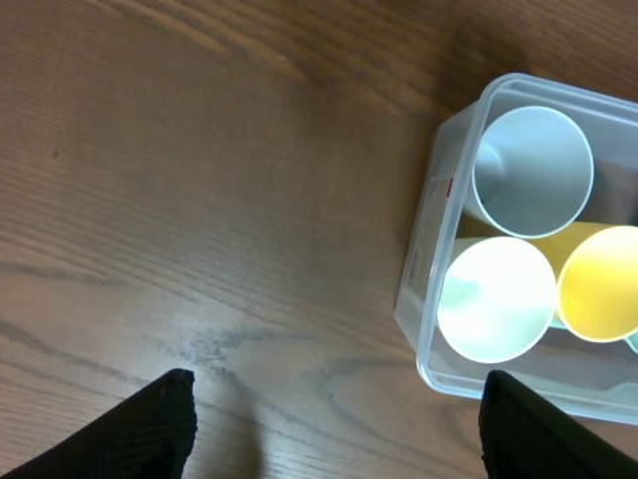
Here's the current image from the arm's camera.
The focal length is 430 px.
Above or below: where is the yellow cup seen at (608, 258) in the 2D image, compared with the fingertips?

The yellow cup seen at (608, 258) appears above the fingertips in the 2D image.

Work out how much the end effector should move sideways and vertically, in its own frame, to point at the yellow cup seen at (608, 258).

You'd move 17.7 cm right and 6.1 cm down.

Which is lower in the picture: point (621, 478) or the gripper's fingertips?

In the picture, point (621, 478) appears lower than the gripper's fingertips.

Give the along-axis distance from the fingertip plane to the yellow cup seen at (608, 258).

It's 17.3 cm.

